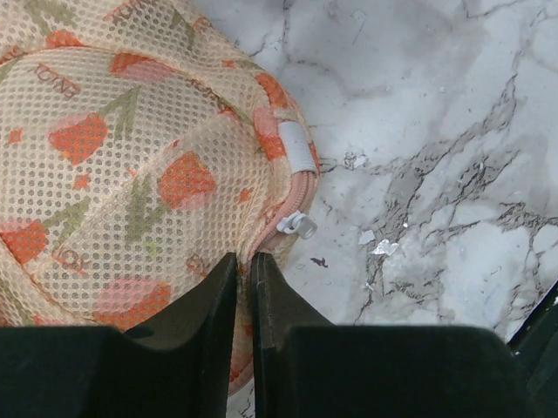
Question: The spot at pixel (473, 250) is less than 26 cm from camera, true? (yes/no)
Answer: Yes.

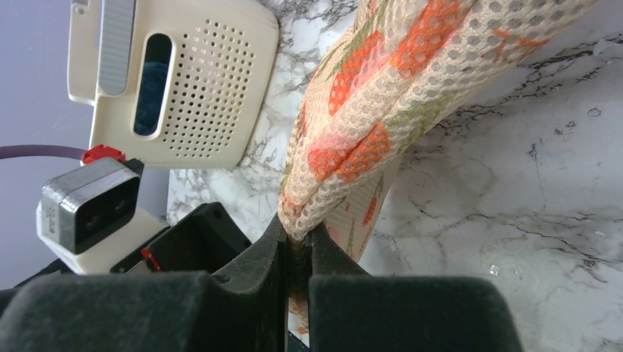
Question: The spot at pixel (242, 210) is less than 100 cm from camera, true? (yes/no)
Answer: Yes.

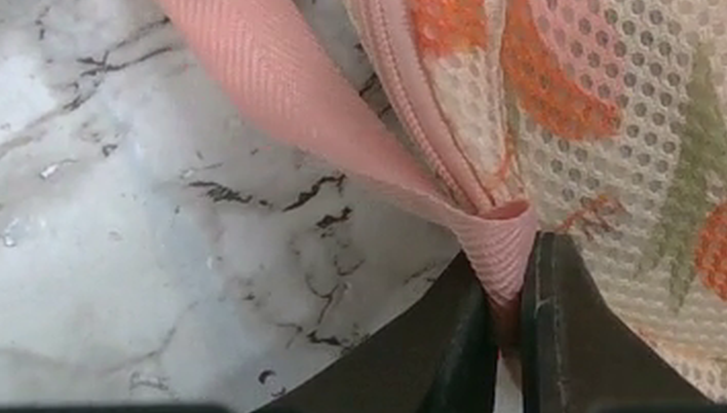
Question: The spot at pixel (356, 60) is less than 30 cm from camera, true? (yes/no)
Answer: Yes.

